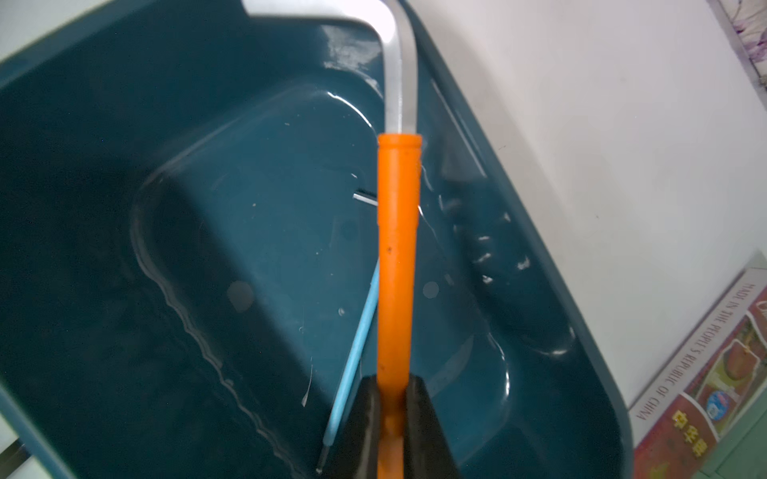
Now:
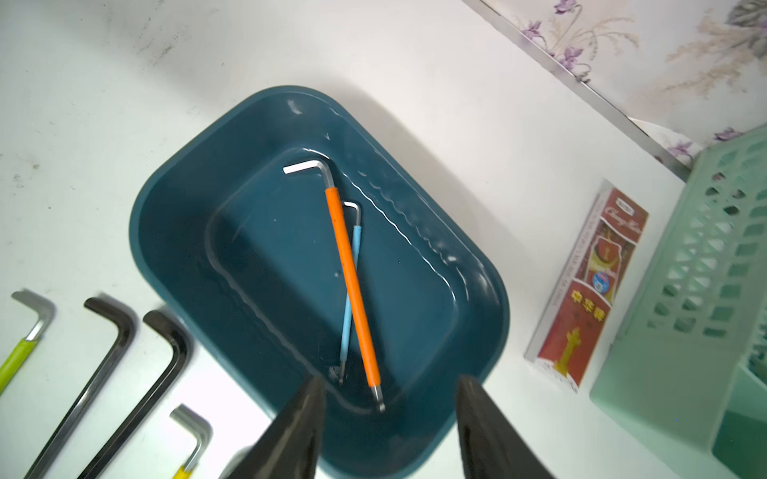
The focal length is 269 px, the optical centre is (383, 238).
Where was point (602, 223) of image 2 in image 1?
[746, 321]
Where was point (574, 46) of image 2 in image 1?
out of view
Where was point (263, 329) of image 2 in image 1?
[212, 380]
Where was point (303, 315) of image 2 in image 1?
[279, 365]
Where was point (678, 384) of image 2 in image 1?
out of view
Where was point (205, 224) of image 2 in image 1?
[136, 191]
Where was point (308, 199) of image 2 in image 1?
[321, 183]
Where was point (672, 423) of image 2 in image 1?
out of view
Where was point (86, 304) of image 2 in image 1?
out of view
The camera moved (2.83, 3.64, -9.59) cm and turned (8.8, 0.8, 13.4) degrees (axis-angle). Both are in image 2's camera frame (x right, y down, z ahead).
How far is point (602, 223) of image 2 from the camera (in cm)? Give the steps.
In image 1: (746, 321)
Lens distortion: small
Without the rotation = (746, 321) rotated by (-8.8, -0.8, -13.4) degrees = (762, 276)
Shift in x = 762 - 602 = 160 px
Pixels from centre = 762 - 383 = 379 px
Depth = (focal length * move right - pixels from centre * move ahead) / shift = (269 * 2.83 - 379 * (-9.59)) / 160 = (761.27 - (-3634.61)) / 160 = 4395.88 / 160 = 27.5 cm
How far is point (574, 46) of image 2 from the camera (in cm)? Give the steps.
In image 1: out of view, so can't triangulate
Estimated depth: about 32.4 cm
